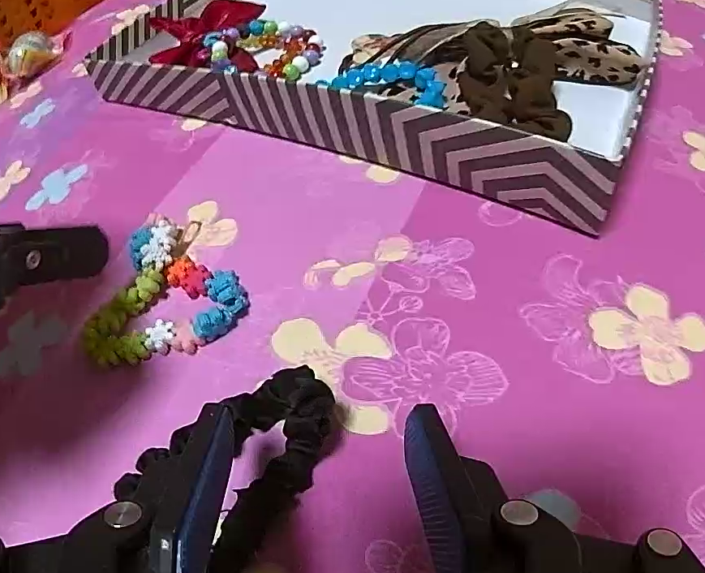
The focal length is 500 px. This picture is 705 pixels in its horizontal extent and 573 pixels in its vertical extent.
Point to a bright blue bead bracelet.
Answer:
(388, 77)

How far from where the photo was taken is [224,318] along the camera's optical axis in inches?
6.65

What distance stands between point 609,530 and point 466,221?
0.120 metres

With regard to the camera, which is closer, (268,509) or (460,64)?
(268,509)

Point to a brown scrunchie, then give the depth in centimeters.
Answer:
(509,73), 20.6 centimeters

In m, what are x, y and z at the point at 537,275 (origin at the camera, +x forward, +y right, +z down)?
(0.167, 0.065, -0.004)

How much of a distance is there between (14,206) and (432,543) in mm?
294

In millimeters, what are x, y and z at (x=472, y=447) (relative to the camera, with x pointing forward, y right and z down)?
(135, 35, 46)

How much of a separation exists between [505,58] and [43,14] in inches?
21.58

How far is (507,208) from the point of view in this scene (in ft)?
0.616

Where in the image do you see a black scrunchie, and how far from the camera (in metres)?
(290, 438), 0.131 metres

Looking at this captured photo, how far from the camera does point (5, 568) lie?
0.189ft

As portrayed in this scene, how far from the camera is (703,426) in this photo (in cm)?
12.3

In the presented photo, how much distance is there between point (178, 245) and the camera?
20.4 cm

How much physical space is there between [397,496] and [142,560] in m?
0.080

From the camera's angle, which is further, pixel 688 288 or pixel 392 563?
pixel 688 288

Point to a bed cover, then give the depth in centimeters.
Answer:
(550,284), 16.4 centimeters

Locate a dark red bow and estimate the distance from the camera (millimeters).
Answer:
[193,32], 294 millimeters

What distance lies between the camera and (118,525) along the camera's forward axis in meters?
0.070

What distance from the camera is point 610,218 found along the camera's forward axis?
0.581 feet

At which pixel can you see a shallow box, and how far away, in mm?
(388, 138), 193 mm

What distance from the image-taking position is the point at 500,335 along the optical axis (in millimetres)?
156

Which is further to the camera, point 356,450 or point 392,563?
point 356,450
